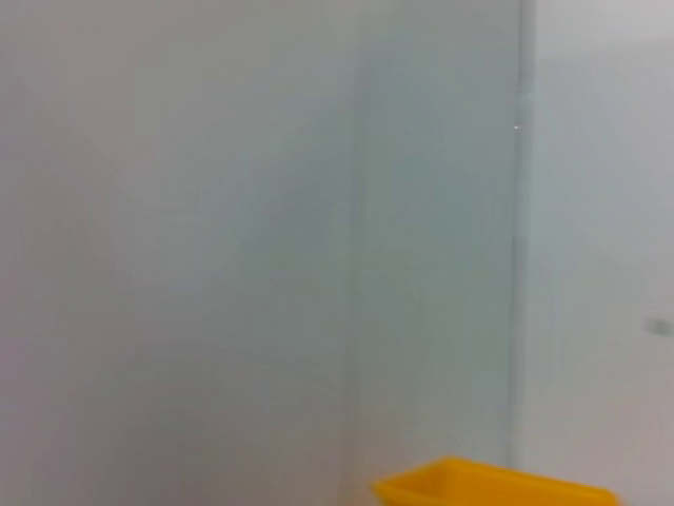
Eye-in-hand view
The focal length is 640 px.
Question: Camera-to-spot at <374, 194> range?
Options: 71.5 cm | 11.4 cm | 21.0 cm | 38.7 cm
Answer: 71.5 cm

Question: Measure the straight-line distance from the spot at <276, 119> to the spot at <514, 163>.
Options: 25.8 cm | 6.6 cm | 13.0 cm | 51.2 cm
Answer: 51.2 cm

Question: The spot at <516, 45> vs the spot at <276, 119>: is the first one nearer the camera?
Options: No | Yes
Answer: No

